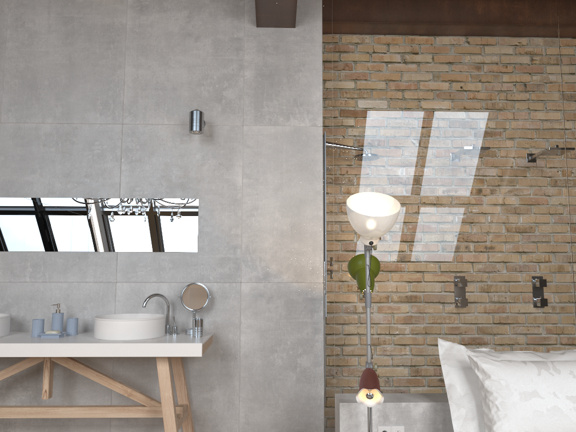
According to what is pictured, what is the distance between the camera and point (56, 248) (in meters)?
3.53

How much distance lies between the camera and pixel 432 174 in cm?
302

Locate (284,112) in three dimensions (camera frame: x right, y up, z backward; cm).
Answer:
(-3, 76, -369)

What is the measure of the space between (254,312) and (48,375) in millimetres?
1347

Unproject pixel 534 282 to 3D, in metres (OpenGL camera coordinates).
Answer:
(1.44, -0.39, -2.97)

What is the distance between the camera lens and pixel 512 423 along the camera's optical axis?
226 centimetres

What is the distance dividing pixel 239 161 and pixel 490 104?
170cm

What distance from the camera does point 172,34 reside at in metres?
3.73

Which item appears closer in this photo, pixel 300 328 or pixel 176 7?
pixel 300 328

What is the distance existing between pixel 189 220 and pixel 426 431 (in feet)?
6.61

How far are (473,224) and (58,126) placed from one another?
114 inches

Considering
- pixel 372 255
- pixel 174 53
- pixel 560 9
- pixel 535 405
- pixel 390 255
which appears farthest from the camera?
pixel 174 53

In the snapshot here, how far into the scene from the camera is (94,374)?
3.19 m

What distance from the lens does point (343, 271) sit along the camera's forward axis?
2944 millimetres

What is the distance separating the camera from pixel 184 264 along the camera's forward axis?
11.6 feet

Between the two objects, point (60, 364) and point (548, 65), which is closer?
point (548, 65)

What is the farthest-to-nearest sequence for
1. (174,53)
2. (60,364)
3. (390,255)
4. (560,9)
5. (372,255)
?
(174,53) → (60,364) → (560,9) → (390,255) → (372,255)

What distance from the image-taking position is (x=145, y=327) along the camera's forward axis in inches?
122

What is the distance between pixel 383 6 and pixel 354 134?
83 cm

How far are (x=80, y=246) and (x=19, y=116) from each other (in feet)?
3.43

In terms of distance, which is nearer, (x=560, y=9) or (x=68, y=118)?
(x=560, y=9)

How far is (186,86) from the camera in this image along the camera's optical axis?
3.69 meters

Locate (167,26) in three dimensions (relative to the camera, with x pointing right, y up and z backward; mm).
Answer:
(-888, 1402, -3738)
